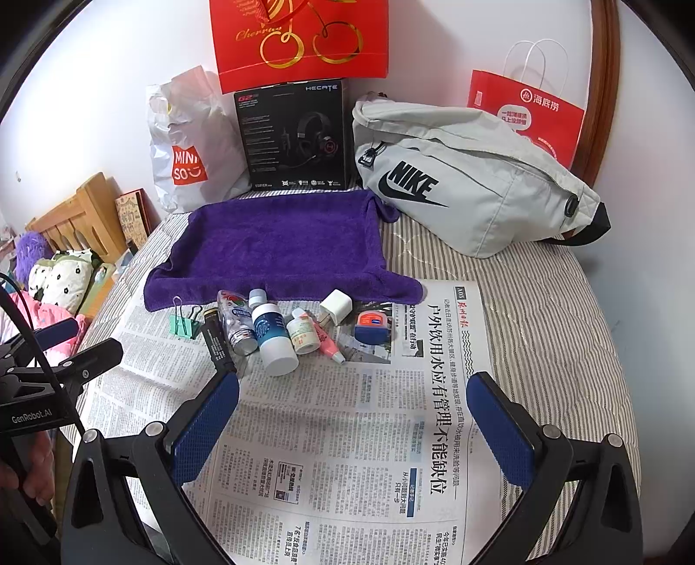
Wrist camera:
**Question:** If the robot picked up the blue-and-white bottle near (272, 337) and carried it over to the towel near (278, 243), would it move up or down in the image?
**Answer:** Up.

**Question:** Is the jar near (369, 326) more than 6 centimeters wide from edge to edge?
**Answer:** No.

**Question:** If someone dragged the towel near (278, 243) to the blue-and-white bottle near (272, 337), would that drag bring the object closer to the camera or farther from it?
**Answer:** Closer.

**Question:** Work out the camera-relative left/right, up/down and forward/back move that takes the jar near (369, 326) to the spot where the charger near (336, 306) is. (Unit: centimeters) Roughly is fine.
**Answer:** Left by 4 centimeters, up by 2 centimeters, forward by 1 centimeter.

